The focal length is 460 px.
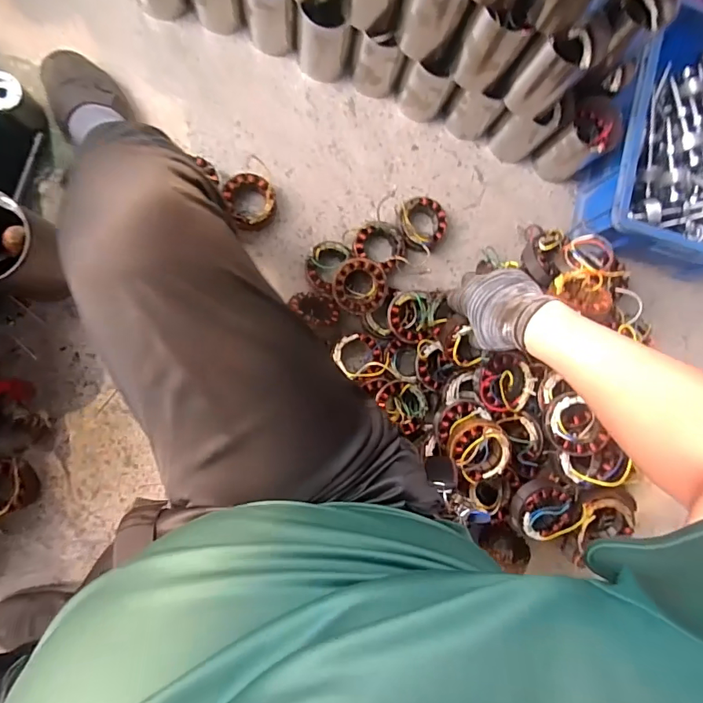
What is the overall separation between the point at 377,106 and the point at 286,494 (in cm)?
71.2

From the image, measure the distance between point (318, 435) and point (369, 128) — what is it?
2.099 feet

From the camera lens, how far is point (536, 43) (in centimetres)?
61.8

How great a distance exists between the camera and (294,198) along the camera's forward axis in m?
0.795

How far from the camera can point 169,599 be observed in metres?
0.270

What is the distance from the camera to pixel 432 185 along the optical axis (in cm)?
83.9

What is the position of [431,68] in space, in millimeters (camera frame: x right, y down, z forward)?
(126, -443, 731)

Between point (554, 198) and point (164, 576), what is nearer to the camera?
point (164, 576)

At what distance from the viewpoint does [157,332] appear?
325 millimetres

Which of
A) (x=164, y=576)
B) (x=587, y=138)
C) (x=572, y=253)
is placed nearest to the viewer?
(x=164, y=576)

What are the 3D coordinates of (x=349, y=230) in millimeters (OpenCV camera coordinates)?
(-2, -205, 796)

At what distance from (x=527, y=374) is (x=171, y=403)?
519 mm

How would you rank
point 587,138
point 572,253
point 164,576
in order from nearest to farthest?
point 164,576 → point 572,253 → point 587,138

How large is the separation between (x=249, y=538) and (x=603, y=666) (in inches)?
8.46

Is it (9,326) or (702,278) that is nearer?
(9,326)

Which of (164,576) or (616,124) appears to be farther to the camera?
(616,124)

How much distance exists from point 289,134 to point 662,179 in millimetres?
632

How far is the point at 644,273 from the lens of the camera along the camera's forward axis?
90.4 centimetres

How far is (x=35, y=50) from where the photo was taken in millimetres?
746

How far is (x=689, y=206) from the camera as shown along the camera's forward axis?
0.776 meters

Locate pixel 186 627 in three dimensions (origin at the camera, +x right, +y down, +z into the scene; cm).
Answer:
(-9.1, 15.4, 25.6)

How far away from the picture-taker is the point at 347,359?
81.4 centimetres

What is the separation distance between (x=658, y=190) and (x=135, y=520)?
2.923ft
